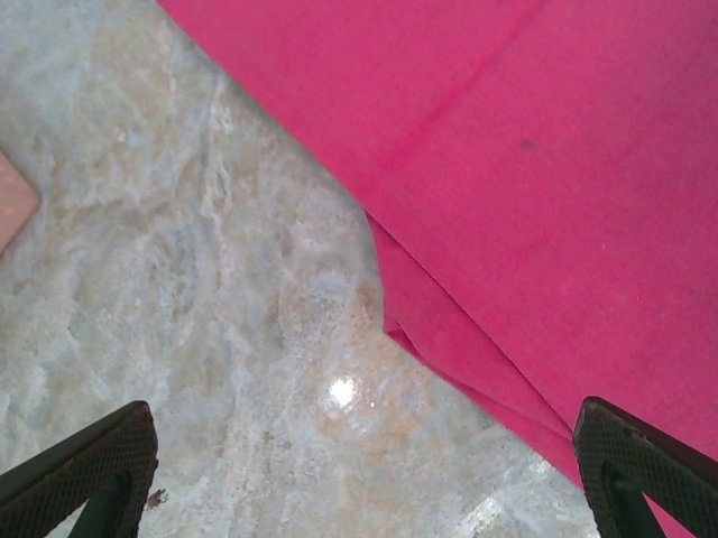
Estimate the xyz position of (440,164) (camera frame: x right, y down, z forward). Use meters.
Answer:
(0.046, -0.060, 0.243)

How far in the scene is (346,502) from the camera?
248 millimetres

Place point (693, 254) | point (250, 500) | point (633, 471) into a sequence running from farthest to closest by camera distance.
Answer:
1. point (250, 500)
2. point (693, 254)
3. point (633, 471)

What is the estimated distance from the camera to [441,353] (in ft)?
0.759

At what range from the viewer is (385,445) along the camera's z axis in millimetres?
245

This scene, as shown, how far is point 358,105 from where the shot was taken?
0.265m

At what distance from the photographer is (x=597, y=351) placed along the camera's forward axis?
21.7cm

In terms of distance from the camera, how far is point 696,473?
0.204 ft

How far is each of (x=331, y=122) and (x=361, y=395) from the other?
164 millimetres

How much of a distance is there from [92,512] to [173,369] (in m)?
0.217

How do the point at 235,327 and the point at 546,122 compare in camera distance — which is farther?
the point at 235,327

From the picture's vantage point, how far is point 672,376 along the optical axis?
0.206 meters

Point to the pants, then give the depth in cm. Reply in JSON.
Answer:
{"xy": [560, 224], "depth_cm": 22.8}

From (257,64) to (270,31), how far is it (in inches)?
0.94

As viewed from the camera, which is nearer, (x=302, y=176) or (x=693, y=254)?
(x=693, y=254)

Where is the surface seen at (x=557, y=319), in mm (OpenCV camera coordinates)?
(102, 24, 224)

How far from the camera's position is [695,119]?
22.1 cm

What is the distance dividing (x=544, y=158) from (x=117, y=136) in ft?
0.955
